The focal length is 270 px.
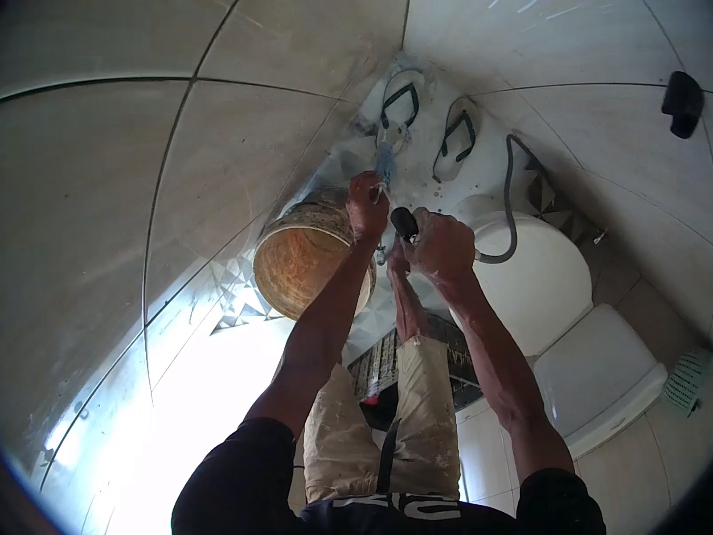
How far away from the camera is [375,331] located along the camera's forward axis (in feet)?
4.03

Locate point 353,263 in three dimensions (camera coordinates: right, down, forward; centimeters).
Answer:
(-0.6, -0.6, 43.6)

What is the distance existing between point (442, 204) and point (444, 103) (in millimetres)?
337

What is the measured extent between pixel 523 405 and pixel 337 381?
1.635 feet

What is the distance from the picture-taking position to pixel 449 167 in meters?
0.80

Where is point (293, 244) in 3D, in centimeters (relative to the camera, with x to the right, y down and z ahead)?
(-21.5, -7.7, 91.5)

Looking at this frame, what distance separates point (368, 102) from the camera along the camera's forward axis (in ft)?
2.35

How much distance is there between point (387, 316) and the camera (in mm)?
1191

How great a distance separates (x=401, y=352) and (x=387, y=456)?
26.8 centimetres

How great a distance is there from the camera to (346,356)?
134.6 cm

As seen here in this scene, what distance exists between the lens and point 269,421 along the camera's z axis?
25.6 cm

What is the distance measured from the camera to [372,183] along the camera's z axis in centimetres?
47.6

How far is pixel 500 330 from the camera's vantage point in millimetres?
328

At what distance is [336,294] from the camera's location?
40.0cm

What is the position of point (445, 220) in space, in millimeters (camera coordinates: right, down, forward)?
(114, -58, 337)

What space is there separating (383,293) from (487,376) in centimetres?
80.4

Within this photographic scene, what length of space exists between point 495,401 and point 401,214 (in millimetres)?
310
